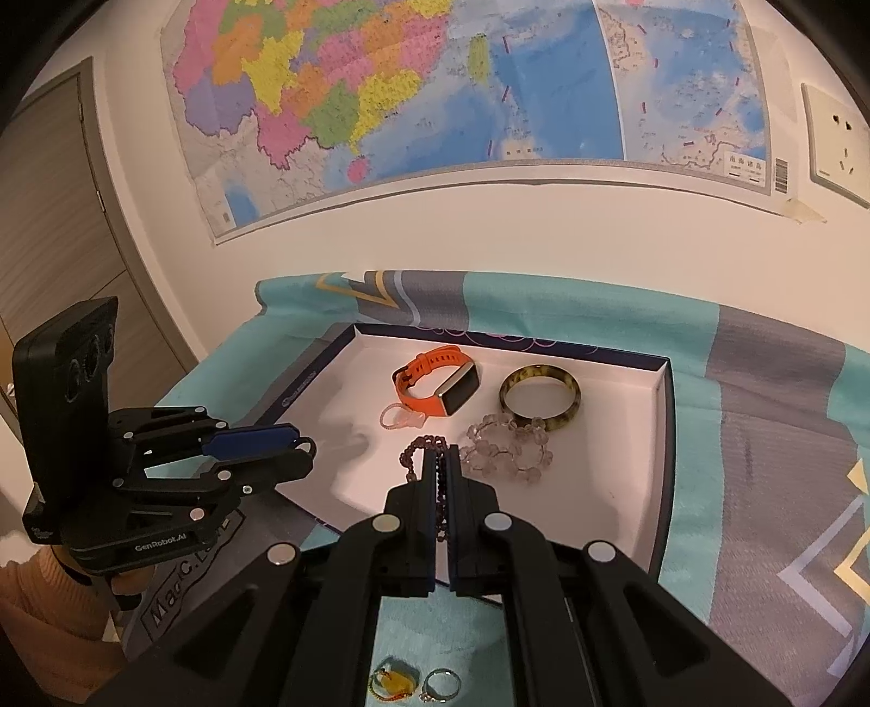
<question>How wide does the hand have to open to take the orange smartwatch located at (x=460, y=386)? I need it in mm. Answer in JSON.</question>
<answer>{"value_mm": 62}</answer>
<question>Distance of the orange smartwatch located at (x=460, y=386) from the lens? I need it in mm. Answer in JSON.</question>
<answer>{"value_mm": 248}</answer>
